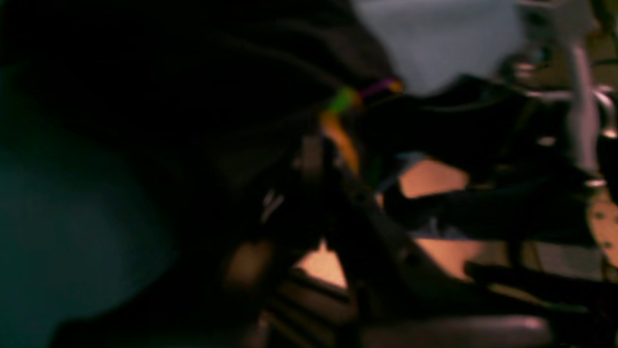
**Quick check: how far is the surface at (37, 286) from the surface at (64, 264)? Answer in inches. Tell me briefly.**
approx 0.5 inches

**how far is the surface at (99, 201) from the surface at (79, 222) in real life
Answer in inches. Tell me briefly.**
I'd say 0.5 inches.

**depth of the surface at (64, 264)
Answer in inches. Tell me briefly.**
I'd estimate 4.8 inches.

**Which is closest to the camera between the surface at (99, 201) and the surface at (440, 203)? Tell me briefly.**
The surface at (99, 201), I think.

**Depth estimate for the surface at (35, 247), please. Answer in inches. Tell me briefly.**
Its depth is about 4.7 inches.

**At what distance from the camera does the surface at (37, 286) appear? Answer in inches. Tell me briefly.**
The surface at (37, 286) sits about 4.6 inches away.

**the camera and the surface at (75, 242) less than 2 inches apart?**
Nope.

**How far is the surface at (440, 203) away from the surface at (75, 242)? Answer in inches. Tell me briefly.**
Looks like 43.4 inches.

